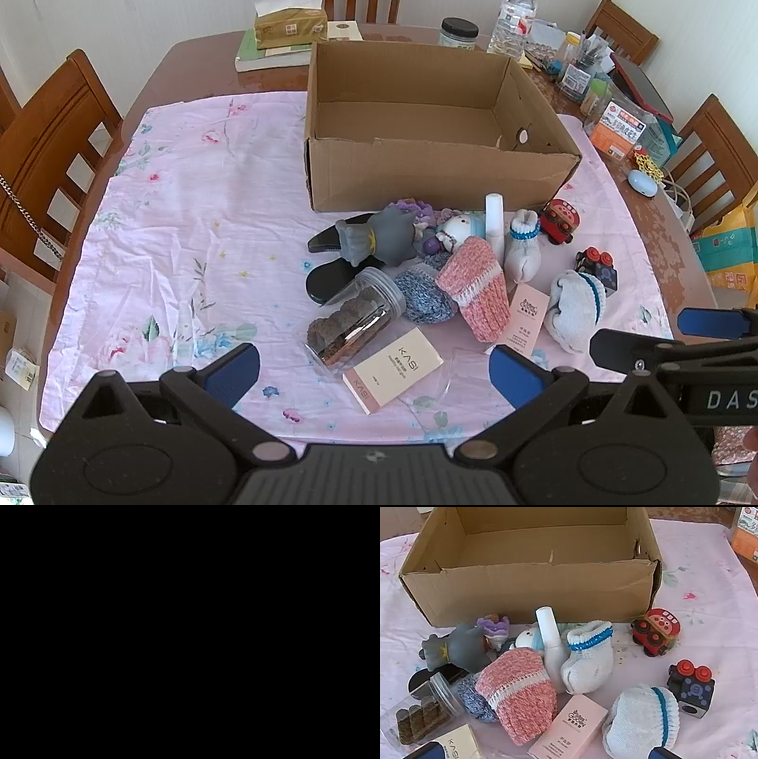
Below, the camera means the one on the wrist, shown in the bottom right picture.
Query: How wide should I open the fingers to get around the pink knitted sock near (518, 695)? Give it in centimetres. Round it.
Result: ~6 cm
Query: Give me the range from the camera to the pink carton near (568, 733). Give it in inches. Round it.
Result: ~12 in
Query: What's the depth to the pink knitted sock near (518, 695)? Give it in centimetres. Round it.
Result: ~29 cm
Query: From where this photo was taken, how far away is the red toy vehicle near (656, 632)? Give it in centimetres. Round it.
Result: ~34 cm
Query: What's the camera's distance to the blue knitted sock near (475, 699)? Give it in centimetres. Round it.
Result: ~31 cm
